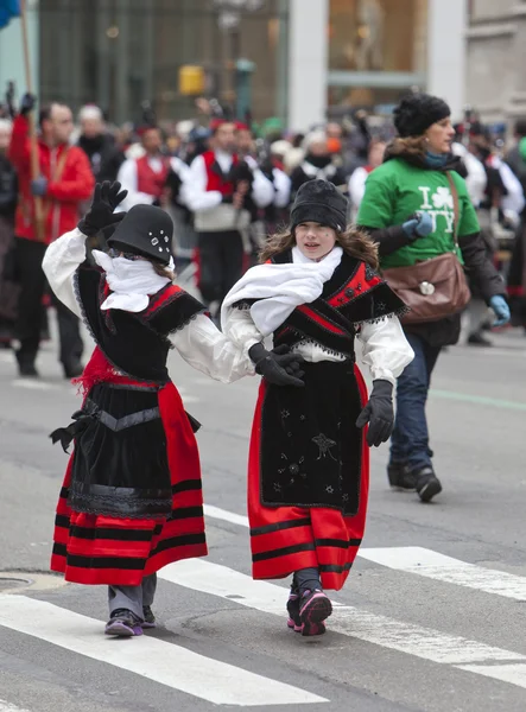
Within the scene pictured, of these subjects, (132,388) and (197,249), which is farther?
(197,249)

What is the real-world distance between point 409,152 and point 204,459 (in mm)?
2952

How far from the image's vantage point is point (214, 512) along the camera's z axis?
54.2ft

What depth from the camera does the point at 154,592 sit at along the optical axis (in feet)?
42.1

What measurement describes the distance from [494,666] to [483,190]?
21397 mm

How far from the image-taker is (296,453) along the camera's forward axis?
12.1m

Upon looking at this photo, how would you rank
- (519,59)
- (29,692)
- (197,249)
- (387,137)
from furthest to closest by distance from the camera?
(519,59)
(387,137)
(197,249)
(29,692)

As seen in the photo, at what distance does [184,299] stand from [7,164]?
17.4 meters

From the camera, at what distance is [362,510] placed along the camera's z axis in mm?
12338

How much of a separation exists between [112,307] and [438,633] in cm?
156

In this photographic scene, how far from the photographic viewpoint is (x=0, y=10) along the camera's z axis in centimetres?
3027

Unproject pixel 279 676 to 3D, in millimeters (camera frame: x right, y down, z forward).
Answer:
(51, 986, 10854)

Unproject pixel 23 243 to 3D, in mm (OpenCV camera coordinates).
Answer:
(-1791, -838, 26388)

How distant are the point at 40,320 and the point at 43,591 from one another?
13307 millimetres

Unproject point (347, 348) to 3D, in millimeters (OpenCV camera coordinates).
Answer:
(291, -27, 12219)

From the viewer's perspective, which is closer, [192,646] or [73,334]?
[192,646]

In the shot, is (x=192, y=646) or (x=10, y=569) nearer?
(x=192, y=646)

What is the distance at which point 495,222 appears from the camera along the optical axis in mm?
34849

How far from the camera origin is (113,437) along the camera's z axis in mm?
11902

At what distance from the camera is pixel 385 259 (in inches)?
682

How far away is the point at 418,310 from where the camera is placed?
1710 centimetres

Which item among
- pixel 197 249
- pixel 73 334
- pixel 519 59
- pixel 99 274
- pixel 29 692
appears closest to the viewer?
pixel 29 692

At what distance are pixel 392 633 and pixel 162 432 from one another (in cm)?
104
